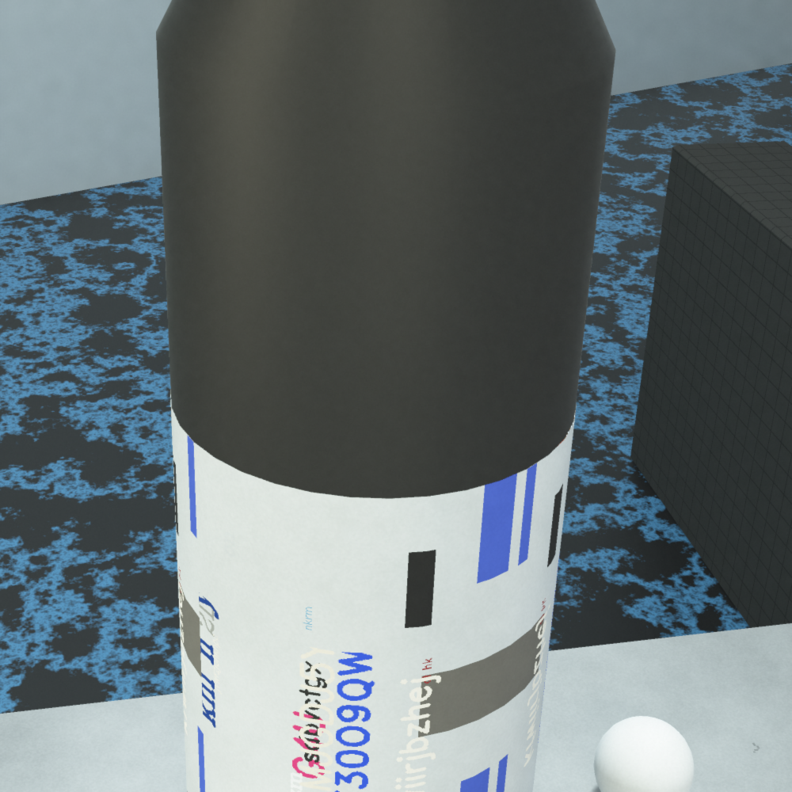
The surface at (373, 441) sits 0.27 metres from the camera.
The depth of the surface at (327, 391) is 0.27 metres.
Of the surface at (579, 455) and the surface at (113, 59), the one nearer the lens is the surface at (579, 455).
